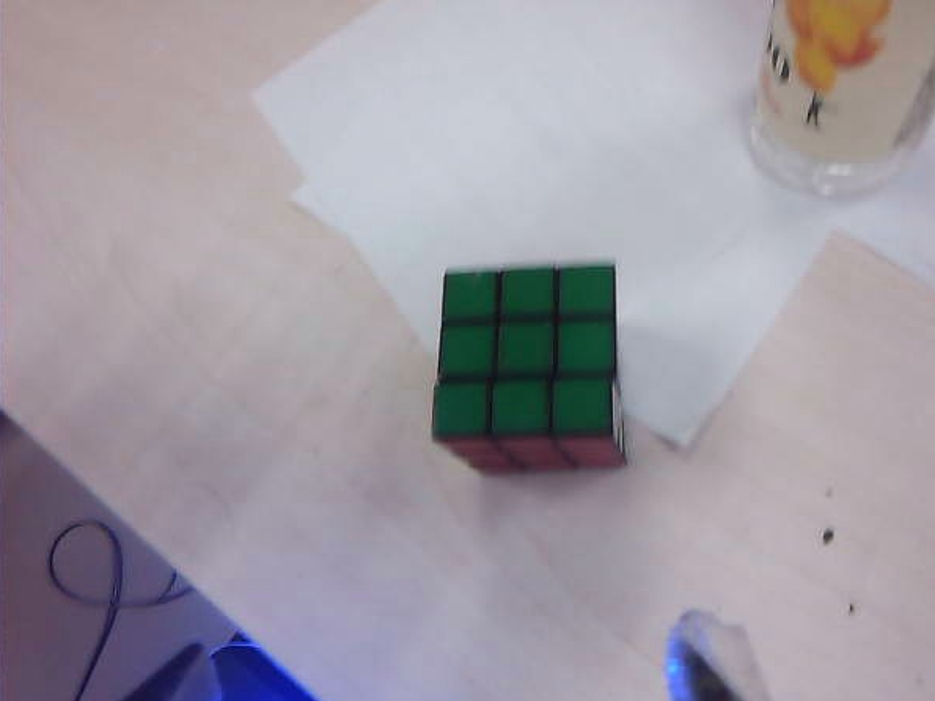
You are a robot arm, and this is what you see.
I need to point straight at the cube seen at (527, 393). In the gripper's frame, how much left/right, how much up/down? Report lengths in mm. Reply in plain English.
To center the cube seen at (527, 393) on the tool axis, the gripper moves 13 mm to the right and 39 mm down.
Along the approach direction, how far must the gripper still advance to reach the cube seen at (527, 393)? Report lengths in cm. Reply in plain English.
Ignoring sideways offset, the cube seen at (527, 393) is ahead of the fingertips along the gripper's axis by 12.3 cm.
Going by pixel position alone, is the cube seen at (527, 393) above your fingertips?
Yes.
